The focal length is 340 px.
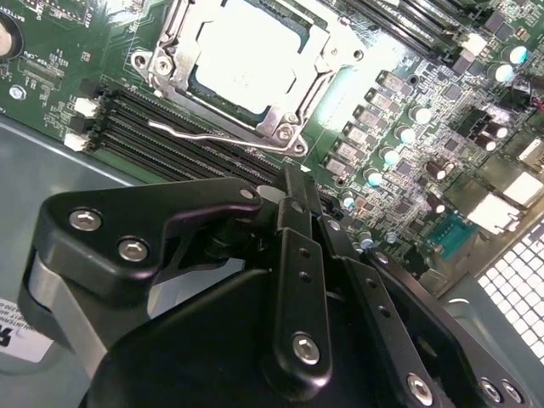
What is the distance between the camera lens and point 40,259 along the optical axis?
0.069 metres

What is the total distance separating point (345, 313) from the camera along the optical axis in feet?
0.289

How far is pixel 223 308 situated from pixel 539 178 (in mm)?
184

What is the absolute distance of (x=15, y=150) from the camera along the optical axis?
0.186m

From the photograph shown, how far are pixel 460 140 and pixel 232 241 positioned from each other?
0.500ft

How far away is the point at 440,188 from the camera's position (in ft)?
0.668

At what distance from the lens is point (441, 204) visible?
19.6cm

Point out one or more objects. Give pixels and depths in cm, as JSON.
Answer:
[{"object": "cpu", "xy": [246, 54], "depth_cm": 16.3}, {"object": "metal bracket", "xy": [281, 127], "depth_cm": 18.2}]

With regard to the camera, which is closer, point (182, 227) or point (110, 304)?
point (110, 304)

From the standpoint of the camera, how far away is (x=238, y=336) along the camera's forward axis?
6.7 centimetres

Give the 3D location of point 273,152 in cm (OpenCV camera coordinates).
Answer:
(0.1, -2.9, 19.4)

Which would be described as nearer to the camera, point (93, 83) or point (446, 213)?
point (93, 83)

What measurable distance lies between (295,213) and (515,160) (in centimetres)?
14.1

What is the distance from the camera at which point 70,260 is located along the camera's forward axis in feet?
0.217

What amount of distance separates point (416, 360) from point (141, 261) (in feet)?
0.205

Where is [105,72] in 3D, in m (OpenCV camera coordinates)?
(-0.087, -0.068, 0.175)

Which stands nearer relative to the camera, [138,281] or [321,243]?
[138,281]

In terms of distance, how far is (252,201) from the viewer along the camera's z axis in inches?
4.33
